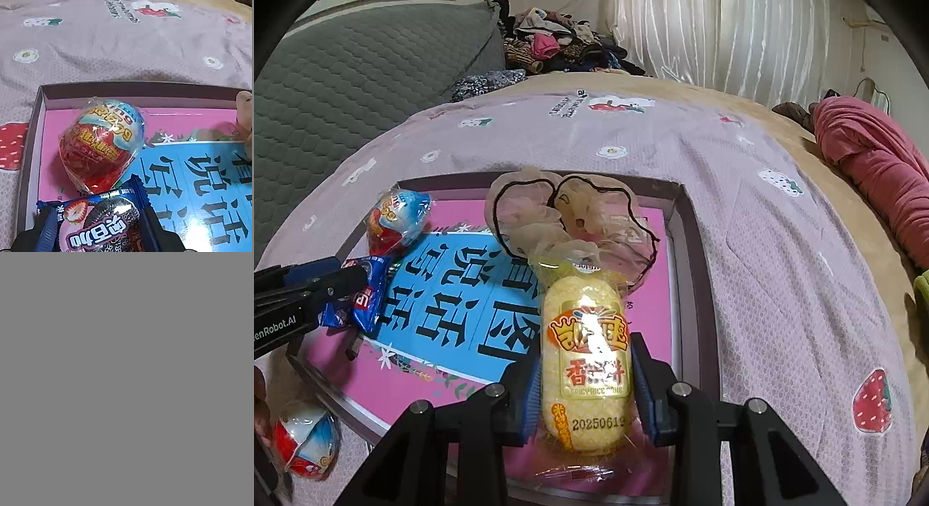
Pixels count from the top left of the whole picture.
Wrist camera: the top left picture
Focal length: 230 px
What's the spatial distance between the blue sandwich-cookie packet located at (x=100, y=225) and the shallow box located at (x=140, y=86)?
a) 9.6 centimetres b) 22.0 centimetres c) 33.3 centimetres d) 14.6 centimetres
d)
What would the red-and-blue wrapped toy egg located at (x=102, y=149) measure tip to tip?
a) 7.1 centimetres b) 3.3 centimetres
a)
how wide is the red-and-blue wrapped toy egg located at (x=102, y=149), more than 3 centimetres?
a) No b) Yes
b)
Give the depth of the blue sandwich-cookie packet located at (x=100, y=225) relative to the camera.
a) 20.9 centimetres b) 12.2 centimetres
b)
